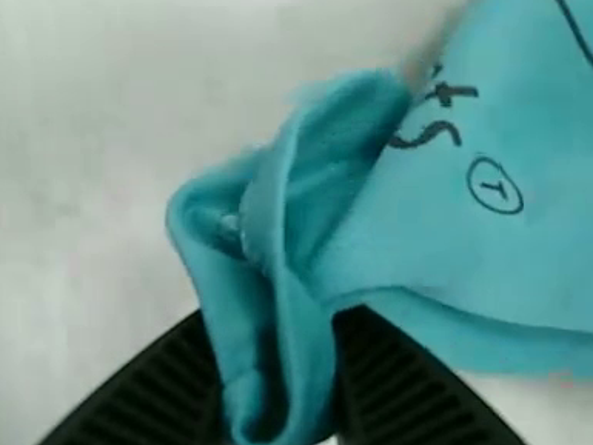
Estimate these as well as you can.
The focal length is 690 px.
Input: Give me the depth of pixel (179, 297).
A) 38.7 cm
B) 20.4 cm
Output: B
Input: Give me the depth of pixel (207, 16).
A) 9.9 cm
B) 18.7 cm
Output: B
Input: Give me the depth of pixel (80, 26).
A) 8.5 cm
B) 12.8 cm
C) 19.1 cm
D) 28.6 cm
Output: C
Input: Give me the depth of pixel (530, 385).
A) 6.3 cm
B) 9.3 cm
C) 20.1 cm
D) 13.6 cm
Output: C
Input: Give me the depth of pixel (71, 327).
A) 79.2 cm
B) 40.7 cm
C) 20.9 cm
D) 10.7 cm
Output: C
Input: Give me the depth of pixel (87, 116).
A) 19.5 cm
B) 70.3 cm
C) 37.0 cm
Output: A
